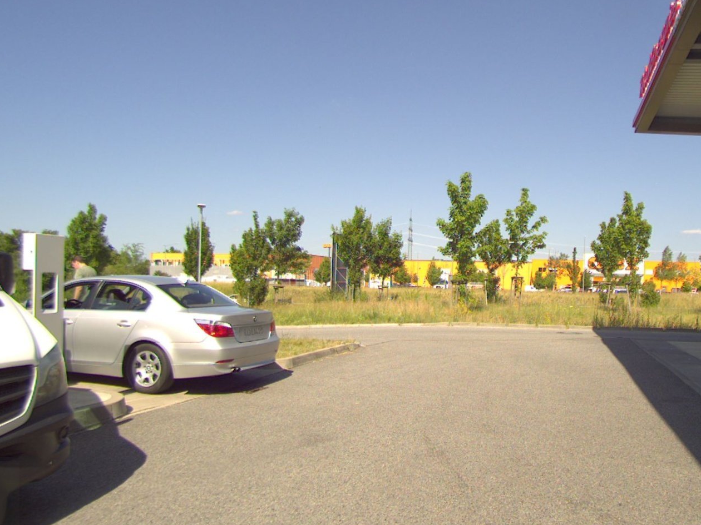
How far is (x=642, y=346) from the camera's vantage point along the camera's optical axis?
1225cm

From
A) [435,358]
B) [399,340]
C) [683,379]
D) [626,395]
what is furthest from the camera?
[399,340]

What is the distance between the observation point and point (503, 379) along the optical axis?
27.2 feet

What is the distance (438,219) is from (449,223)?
98cm

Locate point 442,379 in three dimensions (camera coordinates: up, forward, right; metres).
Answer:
(-1.71, 8.15, 1.39)

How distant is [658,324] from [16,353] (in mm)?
19826

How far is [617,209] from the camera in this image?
24.6 meters

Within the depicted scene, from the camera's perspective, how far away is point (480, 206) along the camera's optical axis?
25250 millimetres

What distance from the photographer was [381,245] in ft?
115

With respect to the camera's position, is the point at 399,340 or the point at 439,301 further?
the point at 439,301

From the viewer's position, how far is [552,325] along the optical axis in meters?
19.3

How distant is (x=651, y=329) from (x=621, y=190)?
952cm

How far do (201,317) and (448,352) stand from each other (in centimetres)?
579

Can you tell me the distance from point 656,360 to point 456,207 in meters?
16.6

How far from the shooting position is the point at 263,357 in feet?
28.2

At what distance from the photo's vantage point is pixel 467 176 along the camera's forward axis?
25.7 m

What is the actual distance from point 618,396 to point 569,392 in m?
0.64

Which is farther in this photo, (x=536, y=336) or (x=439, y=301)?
(x=439, y=301)

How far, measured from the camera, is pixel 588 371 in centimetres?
878

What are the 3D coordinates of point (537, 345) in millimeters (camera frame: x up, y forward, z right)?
(-1902, 12583, 4460)

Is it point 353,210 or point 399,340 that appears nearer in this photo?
point 399,340

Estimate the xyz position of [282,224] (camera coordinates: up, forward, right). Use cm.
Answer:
(217, 3383, -400)

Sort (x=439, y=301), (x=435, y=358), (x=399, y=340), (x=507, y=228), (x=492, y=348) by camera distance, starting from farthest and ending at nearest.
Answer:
(x=439, y=301) → (x=507, y=228) → (x=399, y=340) → (x=492, y=348) → (x=435, y=358)
